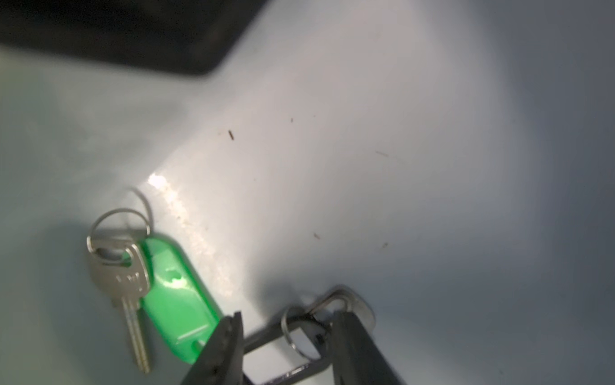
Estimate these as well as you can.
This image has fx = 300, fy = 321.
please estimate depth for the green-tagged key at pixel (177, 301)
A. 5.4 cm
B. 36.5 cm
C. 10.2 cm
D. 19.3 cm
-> C
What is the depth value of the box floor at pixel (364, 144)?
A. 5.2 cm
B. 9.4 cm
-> B
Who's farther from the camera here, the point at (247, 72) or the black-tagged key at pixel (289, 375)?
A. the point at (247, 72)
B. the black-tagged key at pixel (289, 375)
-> B
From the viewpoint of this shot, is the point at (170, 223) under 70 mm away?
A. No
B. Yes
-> A
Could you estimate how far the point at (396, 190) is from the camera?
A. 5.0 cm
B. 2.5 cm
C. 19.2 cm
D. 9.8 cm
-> D
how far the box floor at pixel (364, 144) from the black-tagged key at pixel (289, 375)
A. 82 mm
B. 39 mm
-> A
